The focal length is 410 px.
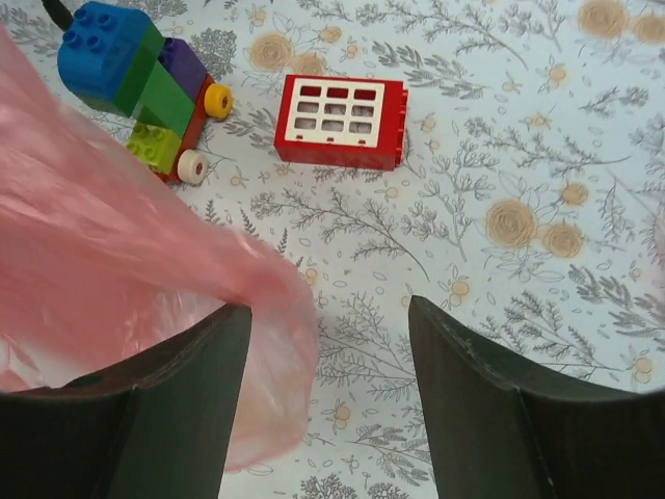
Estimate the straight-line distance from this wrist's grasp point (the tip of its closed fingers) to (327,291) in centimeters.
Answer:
17.7

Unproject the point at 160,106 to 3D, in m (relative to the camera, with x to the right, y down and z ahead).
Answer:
(-0.127, -0.109, 0.299)

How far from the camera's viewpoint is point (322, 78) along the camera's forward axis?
1.083ft

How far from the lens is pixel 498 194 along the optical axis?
32.7 centimetres

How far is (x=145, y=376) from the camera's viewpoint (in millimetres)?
78

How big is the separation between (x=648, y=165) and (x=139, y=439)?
1.282ft

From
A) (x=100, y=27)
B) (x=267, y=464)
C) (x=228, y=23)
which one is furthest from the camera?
(x=228, y=23)

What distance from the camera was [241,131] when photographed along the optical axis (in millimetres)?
363

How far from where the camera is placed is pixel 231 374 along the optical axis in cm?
12.4

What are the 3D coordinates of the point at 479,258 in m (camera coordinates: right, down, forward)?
(0.115, 0.003, 0.319)

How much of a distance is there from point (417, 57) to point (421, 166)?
10.3 centimetres

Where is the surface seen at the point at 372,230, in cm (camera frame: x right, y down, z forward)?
(3.2, -1.9, 33.2)

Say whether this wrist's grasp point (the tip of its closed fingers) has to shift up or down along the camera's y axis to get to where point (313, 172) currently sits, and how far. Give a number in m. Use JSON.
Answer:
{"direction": "up", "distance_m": 0.089}

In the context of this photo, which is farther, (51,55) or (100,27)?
(51,55)

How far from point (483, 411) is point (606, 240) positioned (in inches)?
11.70

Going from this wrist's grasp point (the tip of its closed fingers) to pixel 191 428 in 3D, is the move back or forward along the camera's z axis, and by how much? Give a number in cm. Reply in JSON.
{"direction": "back", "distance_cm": 5.8}

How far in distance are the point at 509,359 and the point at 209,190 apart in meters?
0.312

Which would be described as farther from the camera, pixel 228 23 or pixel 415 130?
pixel 228 23

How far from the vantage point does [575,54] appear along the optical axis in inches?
13.53

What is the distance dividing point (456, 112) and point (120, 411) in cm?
34.6

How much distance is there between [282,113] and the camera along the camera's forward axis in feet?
1.073

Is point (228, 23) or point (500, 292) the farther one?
point (228, 23)

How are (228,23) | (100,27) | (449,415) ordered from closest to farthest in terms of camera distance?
(449,415) < (100,27) < (228,23)

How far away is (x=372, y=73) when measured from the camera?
1.183ft

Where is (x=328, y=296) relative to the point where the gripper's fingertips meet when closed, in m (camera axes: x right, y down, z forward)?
(-0.002, 0.015, 0.176)

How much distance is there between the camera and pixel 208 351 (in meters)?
0.102

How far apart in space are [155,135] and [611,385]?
1.272 feet
